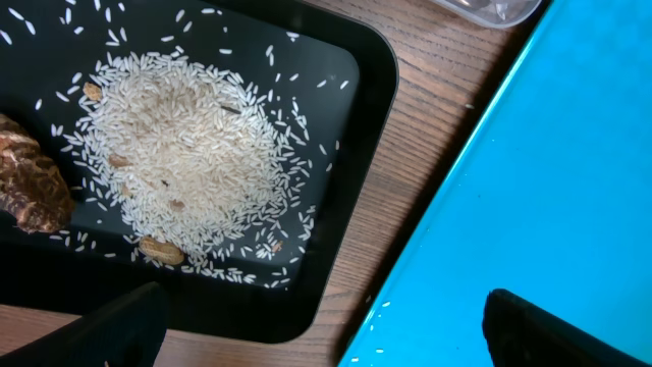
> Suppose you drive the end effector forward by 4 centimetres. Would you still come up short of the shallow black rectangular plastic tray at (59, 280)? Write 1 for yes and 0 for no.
1
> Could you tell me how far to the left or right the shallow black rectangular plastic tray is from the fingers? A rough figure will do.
16 centimetres to the left.
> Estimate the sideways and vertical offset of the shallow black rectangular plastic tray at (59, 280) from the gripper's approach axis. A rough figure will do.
16 centimetres to the left, then 7 centimetres down.
